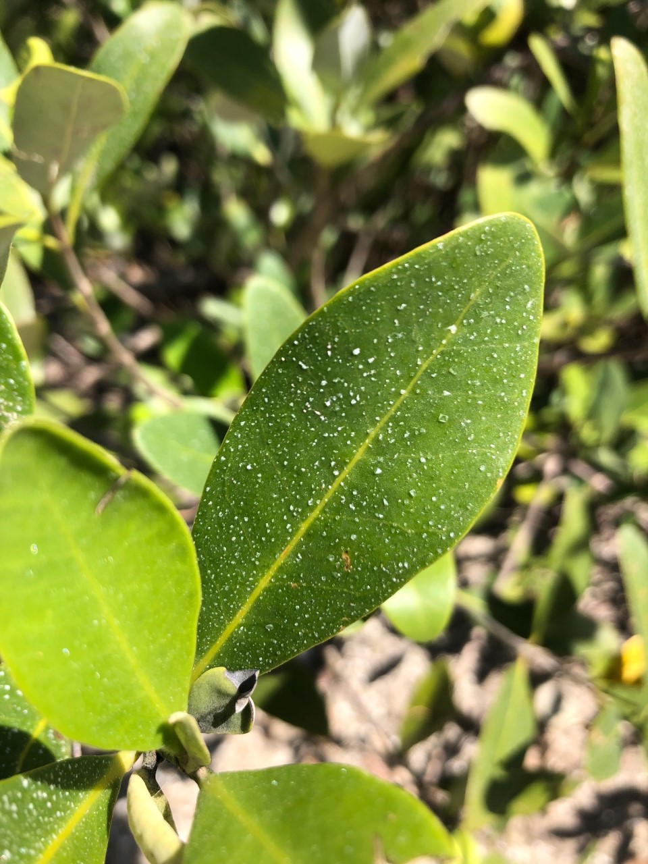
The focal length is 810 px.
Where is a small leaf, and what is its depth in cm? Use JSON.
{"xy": [370, 443], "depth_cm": 11.0}
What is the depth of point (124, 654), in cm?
10.0
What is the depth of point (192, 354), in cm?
26.5
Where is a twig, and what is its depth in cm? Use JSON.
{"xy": [102, 318], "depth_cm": 20.6}
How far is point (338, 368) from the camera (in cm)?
11.0
